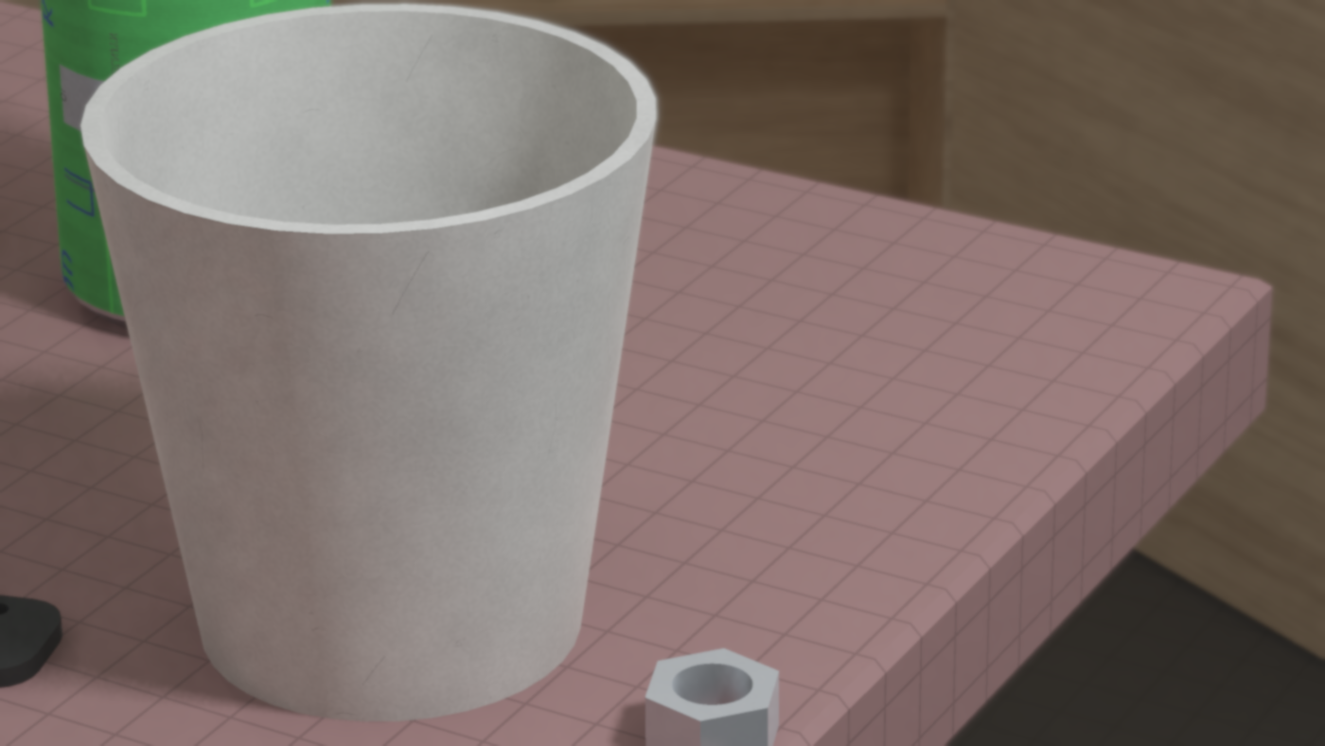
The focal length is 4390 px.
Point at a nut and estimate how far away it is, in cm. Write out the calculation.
Pixel: (712, 701)
Edges: (645, 697), (778, 697)
Apparent size = 778 - 645 = 133 px
Actual size ~ 2.0 cm
Distance = focal length * actual size / apparent size = 4390 * 2.0 / 133 = 66.0 cm
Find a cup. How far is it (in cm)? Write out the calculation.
Pixel: (378, 360)
Edges: (148, 414), (628, 300)
Apparent size = sqrt((628 - 148)**2 + (414 - 300)**2) = 493 px
Actual size ~ 7.7 cm
Distance = focal length * actual size / apparent size = 4390 * 7.7 / 493 = 68.6 cm
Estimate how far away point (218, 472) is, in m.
0.674
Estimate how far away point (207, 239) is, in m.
0.647
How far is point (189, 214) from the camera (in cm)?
64.6
